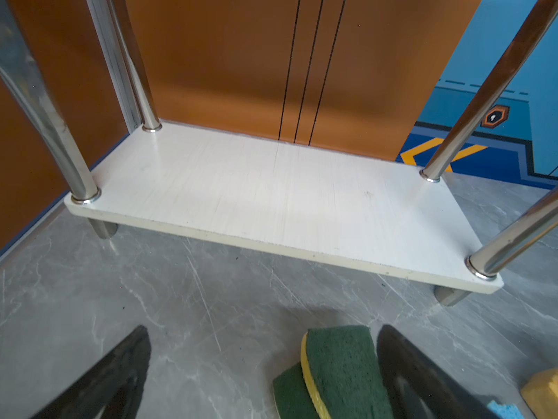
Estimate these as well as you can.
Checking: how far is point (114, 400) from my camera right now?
0.072 meters
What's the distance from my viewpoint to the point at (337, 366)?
0.207 meters
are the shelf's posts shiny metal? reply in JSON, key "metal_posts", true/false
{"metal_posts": true}
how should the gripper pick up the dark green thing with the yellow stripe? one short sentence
Close the fingers gently around its sides and lift straight up, keeping clear of the shelf edge.
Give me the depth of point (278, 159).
0.363 meters
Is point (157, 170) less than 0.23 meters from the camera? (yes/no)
No
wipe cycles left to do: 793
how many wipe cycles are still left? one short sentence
There are 793 wipe cycles left to do.
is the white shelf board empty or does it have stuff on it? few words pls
Empty, nothing on it
